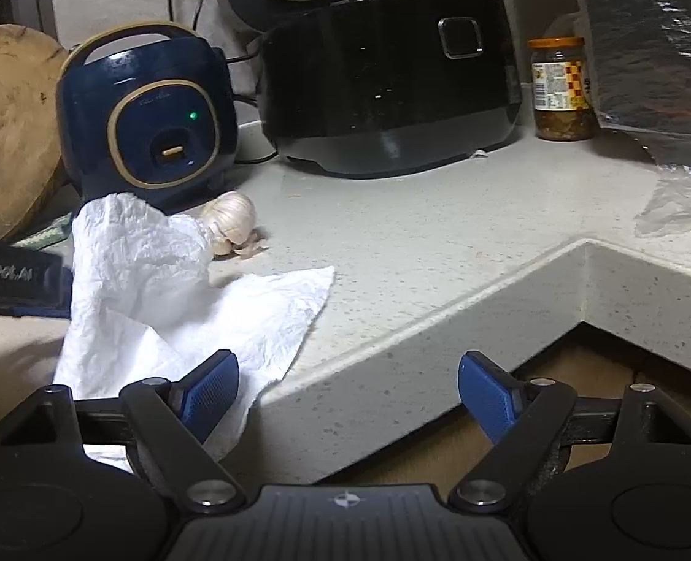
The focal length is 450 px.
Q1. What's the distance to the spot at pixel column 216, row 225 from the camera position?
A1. around 29.5 centimetres

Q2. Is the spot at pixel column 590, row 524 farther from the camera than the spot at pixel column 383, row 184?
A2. nope

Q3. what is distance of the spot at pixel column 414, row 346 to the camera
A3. around 18.4 centimetres

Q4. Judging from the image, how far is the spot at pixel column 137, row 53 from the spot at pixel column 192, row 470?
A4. around 45.2 centimetres

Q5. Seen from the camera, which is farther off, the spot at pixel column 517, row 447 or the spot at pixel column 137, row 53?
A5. the spot at pixel column 137, row 53

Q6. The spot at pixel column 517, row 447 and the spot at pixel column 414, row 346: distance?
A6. around 11.4 centimetres

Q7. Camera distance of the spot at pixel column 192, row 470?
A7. around 6.3 centimetres

